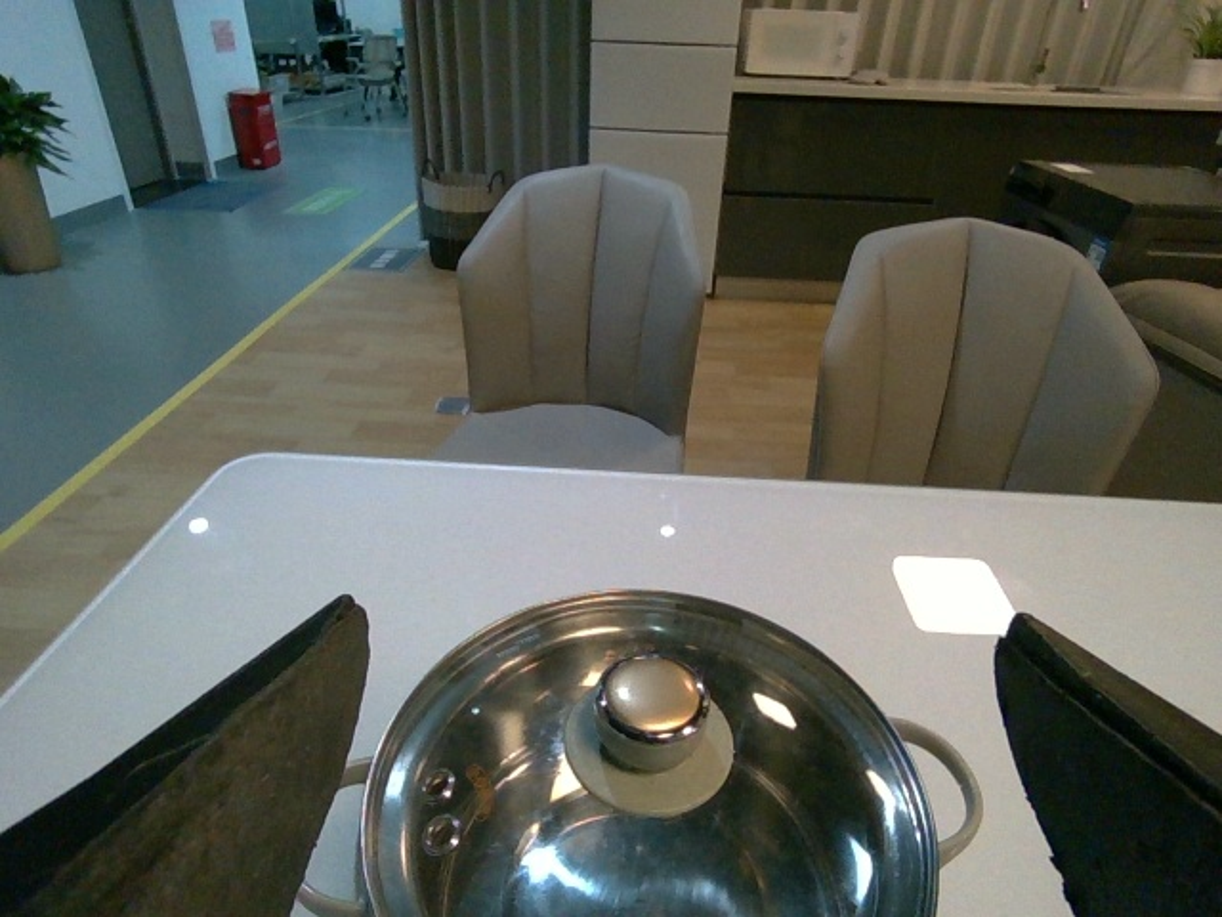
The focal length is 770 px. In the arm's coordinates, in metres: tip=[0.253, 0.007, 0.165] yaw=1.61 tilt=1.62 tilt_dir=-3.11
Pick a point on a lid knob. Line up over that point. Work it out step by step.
Lid knob: pixel (652, 702)
Spot straight below the gripper: below the picture
Offset right in the picture: about 0.014 m
Offset up in the picture: about 0.144 m
Picture right, in the arm's axes = (cos(yaw), sin(yaw)) = (cos(1.61), sin(1.61)) = (-0.039, 0.999)
Picture up, in the arm's axes = (-sin(yaw), cos(yaw)) = (-0.999, -0.039)
Move = offset right * picture right + offset up * picture up = 0.014 * (-0.039, 0.999) + 0.144 * (-0.999, -0.039) = (-0.144, 0.008) m
New position = tip + move = (0.253, 0.007) + (-0.144, 0.008) = (0.109, 0.015) m
Distance to move = sqrt((-0.144)^2 + 0.008^2) = 0.144 m
Lined up before the move (within 0.02 m)? 0.144 >= 0.02, so no
